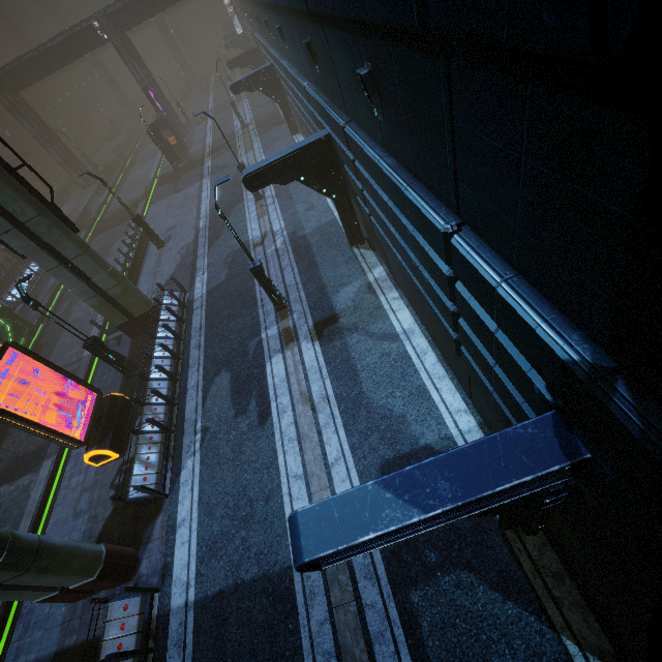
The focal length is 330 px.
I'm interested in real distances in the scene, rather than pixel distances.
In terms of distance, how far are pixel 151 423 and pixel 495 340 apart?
11343 mm

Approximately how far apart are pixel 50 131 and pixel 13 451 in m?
41.2

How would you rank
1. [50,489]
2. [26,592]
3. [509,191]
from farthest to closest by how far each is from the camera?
[50,489] → [26,592] → [509,191]

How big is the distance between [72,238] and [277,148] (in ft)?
62.4

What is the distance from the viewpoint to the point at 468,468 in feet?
12.6

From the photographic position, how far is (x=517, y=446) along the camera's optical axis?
3791 millimetres

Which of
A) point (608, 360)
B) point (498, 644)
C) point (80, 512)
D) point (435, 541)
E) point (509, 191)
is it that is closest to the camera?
point (608, 360)

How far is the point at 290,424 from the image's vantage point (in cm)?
1080

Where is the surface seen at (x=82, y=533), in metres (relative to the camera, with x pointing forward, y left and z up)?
(10.97, 8.24, -6.70)

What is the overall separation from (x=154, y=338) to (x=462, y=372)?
1313 centimetres

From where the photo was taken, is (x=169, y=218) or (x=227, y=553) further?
(x=169, y=218)

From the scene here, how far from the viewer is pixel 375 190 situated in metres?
8.48

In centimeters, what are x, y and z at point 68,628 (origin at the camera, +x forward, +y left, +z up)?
(922, 730, -828)

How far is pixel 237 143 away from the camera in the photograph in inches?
1254

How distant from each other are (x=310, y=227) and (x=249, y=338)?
7450mm

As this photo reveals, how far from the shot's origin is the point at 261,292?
51.8 ft

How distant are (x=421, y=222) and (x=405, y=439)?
5.97 m

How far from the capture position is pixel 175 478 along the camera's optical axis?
11031 millimetres

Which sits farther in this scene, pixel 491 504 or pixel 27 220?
pixel 27 220

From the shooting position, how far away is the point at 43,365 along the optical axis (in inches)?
458

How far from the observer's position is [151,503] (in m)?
10.6

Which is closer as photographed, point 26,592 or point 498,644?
point 498,644

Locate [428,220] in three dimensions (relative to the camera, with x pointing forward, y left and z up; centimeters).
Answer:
(550, -162, 183)
